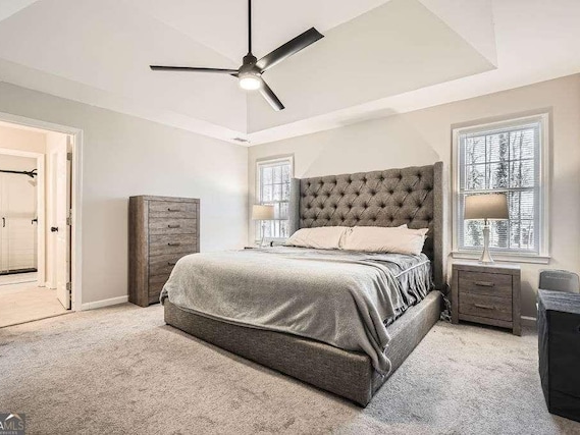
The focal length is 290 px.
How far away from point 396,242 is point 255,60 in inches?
82.0

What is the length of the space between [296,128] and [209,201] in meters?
1.74

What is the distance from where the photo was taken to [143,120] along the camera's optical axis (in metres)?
3.80

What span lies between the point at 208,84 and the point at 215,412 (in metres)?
3.44

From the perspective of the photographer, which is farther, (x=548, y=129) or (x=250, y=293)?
(x=548, y=129)

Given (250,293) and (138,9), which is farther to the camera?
(138,9)

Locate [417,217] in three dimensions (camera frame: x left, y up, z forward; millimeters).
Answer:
(-1428, -1, 3321)

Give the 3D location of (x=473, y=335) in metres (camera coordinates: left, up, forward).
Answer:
(-1.57, -1.02, 2.55)

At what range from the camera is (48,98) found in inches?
119

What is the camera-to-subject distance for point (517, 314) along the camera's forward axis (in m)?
2.54

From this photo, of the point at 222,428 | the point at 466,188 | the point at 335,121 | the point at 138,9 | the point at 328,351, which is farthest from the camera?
the point at 335,121

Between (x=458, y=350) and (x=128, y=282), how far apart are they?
11.8 ft

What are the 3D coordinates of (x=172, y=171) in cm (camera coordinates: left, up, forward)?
(165, 64, 412)

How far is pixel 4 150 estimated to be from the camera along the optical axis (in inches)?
166

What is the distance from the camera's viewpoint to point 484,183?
10.1 ft

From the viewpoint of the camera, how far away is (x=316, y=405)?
1.56m

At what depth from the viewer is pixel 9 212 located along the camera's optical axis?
18.2 feet

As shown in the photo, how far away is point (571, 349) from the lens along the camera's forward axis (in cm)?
149

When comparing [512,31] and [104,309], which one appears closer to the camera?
[512,31]

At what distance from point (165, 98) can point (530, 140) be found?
3848 mm

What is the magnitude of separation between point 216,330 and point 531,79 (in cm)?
355

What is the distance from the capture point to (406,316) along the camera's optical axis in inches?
84.6

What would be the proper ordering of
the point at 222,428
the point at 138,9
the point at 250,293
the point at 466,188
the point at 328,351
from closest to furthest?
the point at 222,428 → the point at 328,351 → the point at 250,293 → the point at 138,9 → the point at 466,188
